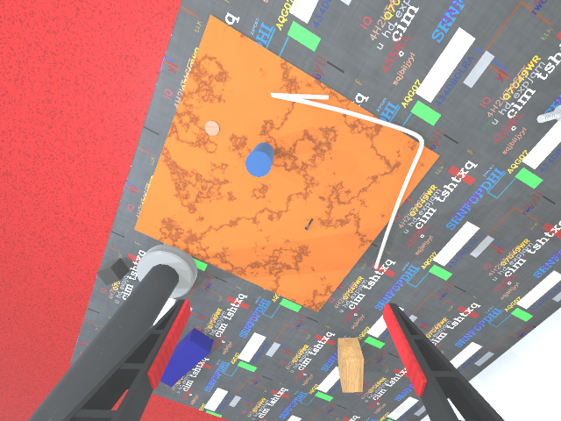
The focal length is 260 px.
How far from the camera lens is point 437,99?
1.051 ft

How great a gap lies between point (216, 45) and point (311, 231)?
0.890 ft

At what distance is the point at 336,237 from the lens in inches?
15.50

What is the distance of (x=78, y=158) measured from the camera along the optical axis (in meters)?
1.310

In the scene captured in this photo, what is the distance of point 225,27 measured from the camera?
0.971 ft

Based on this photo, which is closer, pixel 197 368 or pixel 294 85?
pixel 294 85

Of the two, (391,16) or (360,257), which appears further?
(360,257)

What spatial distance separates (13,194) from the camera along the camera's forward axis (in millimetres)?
1395

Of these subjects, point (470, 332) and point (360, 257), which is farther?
point (470, 332)

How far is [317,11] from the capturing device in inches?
11.42

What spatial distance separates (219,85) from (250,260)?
25.2 cm

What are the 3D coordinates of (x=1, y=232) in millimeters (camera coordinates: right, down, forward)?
(-1602, 128, 1489)

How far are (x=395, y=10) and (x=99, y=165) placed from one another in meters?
1.472

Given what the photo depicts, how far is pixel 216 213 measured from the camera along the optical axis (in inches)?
15.14

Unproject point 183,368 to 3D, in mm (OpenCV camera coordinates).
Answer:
(-179, 293, 480)

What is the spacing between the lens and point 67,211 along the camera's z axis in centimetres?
142.6

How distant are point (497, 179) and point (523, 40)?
163 millimetres
